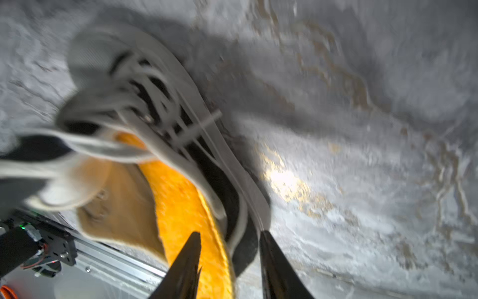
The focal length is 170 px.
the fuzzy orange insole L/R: Left
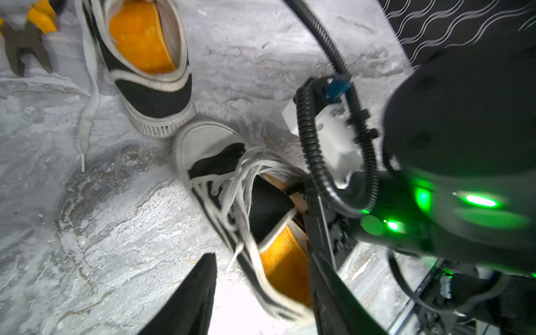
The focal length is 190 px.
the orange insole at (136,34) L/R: Left
